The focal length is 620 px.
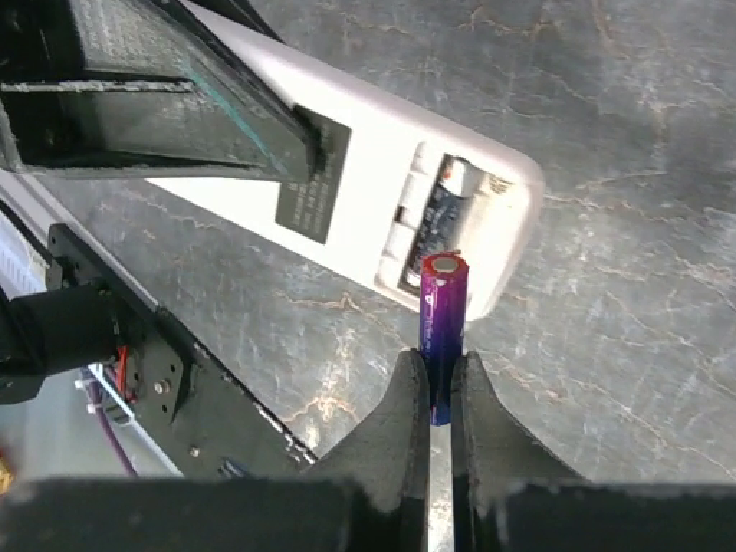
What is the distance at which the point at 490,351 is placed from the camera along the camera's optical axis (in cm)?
29.3

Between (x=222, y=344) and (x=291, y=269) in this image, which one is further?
(x=222, y=344)

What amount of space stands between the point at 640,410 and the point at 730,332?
51 millimetres

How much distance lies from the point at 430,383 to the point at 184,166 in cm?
9.7

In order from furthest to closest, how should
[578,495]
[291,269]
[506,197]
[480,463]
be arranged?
[291,269] → [506,197] → [480,463] → [578,495]

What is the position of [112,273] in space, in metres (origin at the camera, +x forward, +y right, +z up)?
(0.519, -0.198, 0.001)

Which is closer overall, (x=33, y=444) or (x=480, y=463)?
(x=480, y=463)

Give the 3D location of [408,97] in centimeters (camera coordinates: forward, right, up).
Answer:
(29.9, 2.1, 8.5)

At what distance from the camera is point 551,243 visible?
0.261 m

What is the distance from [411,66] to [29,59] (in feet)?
0.549

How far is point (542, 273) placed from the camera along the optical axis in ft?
0.874

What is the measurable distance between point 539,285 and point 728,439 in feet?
0.322

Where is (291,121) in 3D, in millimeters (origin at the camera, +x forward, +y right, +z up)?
(162, -19, 39)

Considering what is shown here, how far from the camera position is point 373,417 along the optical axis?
0.102 meters

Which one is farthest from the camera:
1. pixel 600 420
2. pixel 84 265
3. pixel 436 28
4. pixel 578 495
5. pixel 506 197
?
pixel 84 265

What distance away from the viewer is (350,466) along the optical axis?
80 mm

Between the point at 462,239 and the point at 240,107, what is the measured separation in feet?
0.215

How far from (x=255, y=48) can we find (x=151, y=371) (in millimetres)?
379

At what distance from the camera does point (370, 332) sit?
344 millimetres

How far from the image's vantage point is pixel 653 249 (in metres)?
0.232

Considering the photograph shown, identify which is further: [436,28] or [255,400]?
[255,400]

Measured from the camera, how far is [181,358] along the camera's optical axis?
1.523ft

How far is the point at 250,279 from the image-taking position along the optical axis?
16.04 inches
